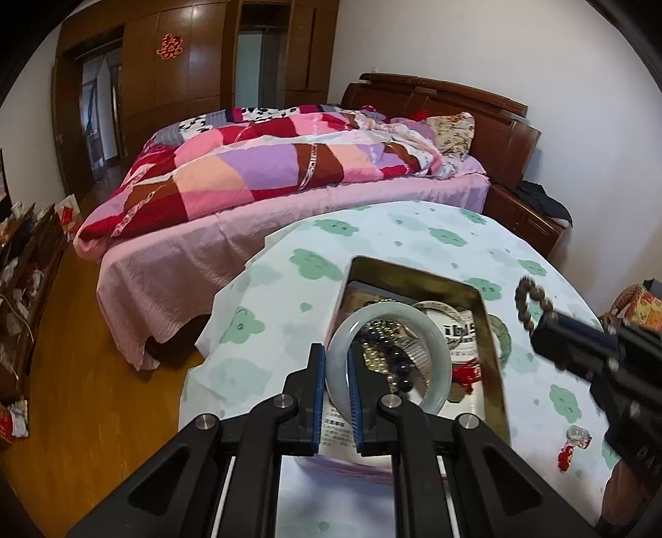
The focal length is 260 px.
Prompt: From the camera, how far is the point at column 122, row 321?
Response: 0.583 meters

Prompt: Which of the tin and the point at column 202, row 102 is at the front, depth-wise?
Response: the tin

